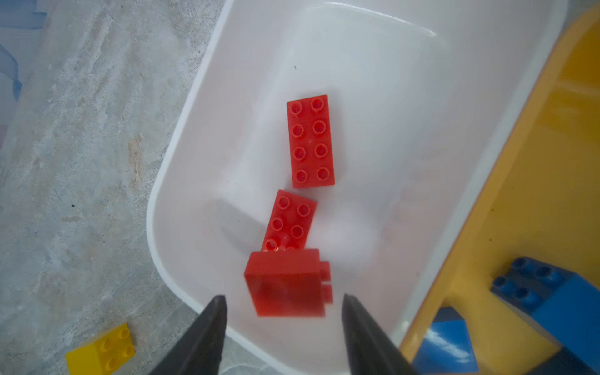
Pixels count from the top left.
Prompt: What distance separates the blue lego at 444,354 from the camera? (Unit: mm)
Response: 139 mm

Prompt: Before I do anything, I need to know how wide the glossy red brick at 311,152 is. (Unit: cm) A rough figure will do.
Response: 3 cm

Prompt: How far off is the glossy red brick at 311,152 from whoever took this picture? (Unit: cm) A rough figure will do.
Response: 16 cm

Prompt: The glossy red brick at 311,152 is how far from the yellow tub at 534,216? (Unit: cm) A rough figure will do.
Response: 16 cm

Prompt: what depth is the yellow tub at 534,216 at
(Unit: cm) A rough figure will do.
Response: 14 cm

